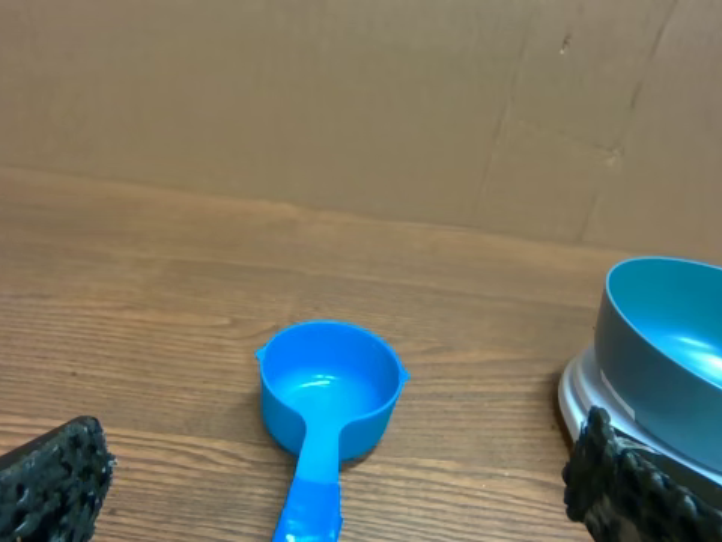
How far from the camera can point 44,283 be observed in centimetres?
39.9

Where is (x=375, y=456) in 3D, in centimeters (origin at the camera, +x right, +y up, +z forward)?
(0.9, -11.5, 30.2)

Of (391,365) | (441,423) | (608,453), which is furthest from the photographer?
(441,423)

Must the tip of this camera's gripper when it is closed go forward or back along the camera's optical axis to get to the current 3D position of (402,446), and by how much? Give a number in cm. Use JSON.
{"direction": "forward", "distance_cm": 21.7}

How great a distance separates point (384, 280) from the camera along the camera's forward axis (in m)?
0.49

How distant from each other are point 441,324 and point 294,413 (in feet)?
0.67

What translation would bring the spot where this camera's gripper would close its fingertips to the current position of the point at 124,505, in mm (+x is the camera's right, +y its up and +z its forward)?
(-120, -88, 154)

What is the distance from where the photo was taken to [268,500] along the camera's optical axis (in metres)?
0.27

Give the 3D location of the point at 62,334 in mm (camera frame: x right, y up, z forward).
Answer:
(-218, -47, 350)

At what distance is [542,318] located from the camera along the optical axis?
1.542 feet

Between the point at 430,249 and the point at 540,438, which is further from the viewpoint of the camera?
the point at 430,249

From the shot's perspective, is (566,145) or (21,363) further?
(566,145)

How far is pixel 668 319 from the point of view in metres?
0.38

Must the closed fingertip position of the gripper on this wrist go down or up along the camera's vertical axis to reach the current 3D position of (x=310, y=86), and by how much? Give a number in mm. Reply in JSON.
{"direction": "up", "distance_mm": 243}

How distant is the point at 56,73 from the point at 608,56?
618 millimetres

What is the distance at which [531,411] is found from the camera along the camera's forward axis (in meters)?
0.36

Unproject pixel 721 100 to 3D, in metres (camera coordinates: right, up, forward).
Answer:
(0.413, 0.196, 0.565)

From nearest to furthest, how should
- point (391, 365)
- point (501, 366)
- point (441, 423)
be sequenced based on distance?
point (391, 365) → point (441, 423) → point (501, 366)

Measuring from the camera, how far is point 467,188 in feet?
2.02

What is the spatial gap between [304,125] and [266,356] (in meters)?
0.36

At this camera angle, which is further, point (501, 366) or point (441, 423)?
point (501, 366)

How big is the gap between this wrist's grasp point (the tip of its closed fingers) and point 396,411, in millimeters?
252

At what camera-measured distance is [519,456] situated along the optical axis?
31.9 centimetres

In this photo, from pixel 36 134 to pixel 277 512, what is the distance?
552mm

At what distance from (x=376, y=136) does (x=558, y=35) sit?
22.3cm

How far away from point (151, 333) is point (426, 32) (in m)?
0.41

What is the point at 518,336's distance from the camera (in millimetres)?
439
